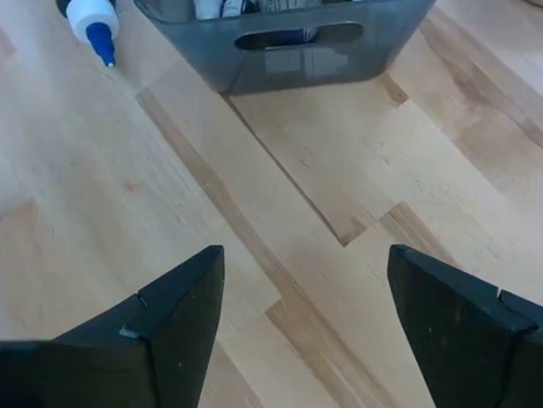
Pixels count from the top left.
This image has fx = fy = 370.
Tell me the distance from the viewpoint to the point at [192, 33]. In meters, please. Approximately 0.158 m.
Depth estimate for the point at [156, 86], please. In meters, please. Approximately 0.236 m.
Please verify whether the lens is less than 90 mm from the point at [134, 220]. No.
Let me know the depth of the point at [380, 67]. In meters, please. Approximately 0.208 m.
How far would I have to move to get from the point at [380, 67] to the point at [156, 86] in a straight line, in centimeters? Approximately 13.8 cm.
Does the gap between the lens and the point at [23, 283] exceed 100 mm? Yes.
